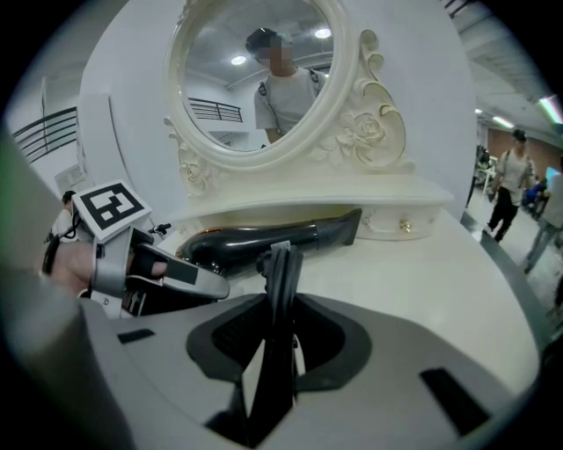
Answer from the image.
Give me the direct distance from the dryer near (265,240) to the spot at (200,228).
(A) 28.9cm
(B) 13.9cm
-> A
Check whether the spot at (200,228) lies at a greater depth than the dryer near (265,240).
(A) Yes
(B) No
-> A
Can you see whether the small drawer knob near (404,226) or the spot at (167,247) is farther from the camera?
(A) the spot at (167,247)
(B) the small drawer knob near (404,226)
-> A
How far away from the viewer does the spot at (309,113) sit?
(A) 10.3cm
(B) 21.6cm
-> B
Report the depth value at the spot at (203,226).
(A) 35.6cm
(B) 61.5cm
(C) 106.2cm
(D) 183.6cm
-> A
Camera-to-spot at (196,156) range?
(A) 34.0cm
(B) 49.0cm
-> A
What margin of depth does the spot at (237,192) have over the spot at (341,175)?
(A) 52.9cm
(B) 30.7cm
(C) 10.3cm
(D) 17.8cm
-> C
